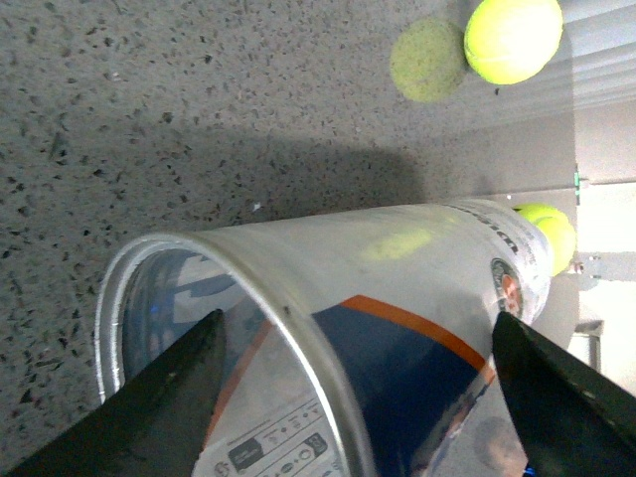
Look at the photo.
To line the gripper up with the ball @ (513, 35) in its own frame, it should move 13cm to the right and 6cm up.
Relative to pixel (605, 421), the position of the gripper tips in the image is higher.
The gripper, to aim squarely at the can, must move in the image up.
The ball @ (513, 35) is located 27cm from the end effector's fingertips.
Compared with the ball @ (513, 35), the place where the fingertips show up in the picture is lower.
